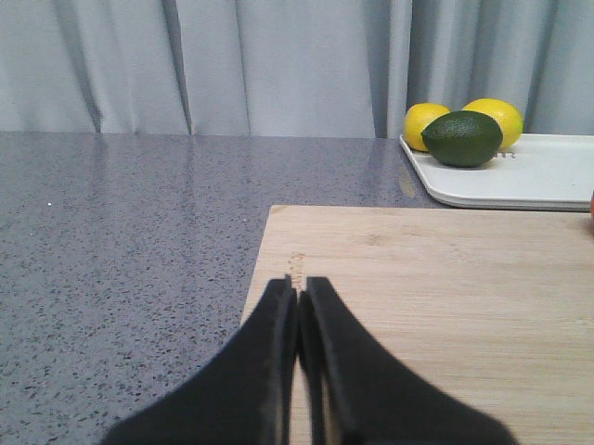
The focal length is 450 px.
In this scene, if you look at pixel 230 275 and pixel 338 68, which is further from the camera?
pixel 338 68

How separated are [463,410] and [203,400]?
0.036 metres

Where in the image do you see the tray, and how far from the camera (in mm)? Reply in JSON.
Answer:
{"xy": [520, 176], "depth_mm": 505}

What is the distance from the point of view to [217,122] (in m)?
0.678

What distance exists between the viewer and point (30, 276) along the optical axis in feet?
1.004

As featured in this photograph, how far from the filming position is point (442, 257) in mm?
303

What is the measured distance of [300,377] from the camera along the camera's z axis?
0.182 m

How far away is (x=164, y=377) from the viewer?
220mm

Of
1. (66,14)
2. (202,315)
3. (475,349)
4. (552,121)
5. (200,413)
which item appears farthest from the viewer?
(552,121)

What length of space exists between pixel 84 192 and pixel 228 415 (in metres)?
0.447

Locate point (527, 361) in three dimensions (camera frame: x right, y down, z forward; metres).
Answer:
(0.106, 0.073, 0.211)

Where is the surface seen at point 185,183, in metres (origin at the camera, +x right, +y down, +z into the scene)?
(-0.120, -0.020, 0.486)

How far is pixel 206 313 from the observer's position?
0.267 m

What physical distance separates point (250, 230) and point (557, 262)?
223 mm

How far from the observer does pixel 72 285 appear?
0.973 feet

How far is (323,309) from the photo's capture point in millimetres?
99

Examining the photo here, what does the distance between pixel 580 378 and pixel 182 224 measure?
295 mm

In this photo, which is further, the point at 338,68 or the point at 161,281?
the point at 338,68
